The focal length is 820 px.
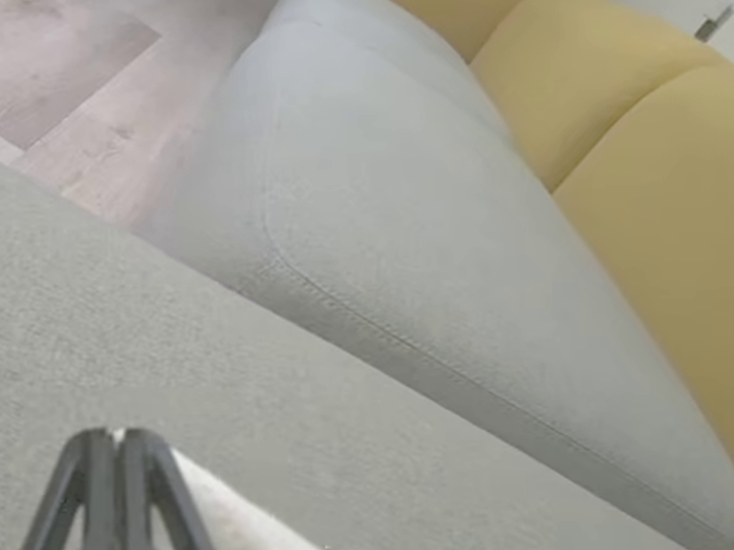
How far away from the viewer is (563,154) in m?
1.86

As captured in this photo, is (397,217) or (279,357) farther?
(397,217)

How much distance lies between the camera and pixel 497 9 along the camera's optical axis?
2899 millimetres

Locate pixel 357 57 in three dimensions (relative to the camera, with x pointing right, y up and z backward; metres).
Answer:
(-0.022, 0.351, -1.430)

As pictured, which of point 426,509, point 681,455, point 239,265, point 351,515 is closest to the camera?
point 351,515

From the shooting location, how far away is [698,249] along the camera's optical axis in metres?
1.27

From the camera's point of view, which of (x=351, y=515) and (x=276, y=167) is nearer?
(x=351, y=515)

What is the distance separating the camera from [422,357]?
65.6cm

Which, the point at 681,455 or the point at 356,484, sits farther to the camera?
the point at 681,455

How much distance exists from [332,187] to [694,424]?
403mm

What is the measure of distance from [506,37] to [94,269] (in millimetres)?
2510

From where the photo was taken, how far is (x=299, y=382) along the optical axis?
0.39 metres

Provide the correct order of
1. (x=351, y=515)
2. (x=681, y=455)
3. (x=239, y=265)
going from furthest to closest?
(x=681, y=455) > (x=239, y=265) > (x=351, y=515)

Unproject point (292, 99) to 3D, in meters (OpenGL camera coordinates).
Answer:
(-0.091, 0.211, -1.031)

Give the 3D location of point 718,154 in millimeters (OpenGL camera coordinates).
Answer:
(487, 167, -1398)

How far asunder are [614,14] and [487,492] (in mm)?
2037

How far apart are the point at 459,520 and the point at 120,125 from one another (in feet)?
4.67

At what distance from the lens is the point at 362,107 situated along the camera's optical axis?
1.10m

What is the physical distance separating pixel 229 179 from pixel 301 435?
492 millimetres

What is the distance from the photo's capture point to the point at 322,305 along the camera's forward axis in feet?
2.07

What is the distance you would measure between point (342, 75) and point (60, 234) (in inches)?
35.00

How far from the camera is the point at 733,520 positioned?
0.79 meters

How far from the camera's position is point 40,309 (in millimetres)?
310
